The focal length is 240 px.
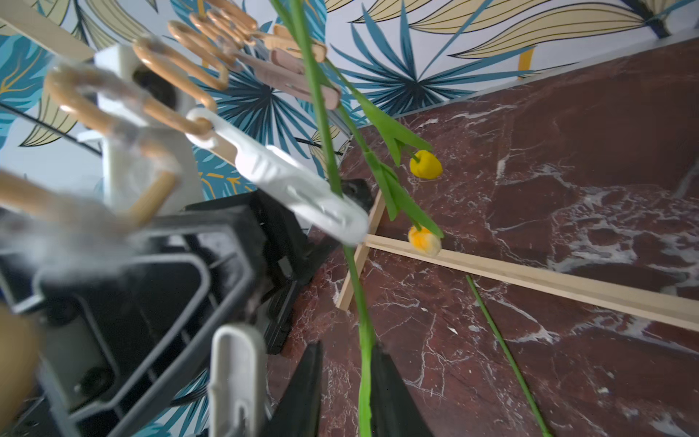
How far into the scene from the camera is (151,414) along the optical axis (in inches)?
2.73

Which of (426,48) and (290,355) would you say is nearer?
(426,48)

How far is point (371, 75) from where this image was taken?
61.5cm

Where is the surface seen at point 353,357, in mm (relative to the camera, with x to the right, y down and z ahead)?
(18, 234, 433)

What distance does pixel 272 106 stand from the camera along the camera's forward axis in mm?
715

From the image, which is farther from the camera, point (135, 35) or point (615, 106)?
point (135, 35)

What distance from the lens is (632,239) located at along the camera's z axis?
0.256 metres

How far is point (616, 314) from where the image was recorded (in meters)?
0.242

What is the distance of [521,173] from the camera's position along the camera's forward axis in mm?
367

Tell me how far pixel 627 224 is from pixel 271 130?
0.730 metres

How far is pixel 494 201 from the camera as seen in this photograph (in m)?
0.377

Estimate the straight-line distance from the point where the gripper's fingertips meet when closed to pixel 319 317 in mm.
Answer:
474

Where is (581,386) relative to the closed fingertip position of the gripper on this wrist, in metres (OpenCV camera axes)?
(0.232, 0.105, 0.143)

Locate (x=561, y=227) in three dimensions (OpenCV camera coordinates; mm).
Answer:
(270, 14, 304)

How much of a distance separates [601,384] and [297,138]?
2.497 feet

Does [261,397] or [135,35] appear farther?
[135,35]

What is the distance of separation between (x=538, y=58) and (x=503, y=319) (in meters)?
0.410

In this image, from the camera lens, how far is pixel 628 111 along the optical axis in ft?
1.004

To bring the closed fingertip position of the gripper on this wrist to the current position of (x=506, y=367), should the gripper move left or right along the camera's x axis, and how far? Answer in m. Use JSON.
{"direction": "right", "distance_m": 0.188}

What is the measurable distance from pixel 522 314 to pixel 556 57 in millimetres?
396

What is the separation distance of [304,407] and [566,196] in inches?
15.47

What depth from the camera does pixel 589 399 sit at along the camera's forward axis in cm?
23.2

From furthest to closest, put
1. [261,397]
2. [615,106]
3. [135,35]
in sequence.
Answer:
[135,35] → [615,106] → [261,397]

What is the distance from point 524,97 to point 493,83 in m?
0.091

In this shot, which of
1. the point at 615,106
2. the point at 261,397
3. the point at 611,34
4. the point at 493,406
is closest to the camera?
the point at 261,397

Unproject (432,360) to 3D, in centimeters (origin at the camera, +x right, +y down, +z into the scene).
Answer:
(12.5, 18.9, 34.2)

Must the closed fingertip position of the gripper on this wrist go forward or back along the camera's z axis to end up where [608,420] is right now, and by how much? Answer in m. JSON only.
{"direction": "forward", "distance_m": 0.124}
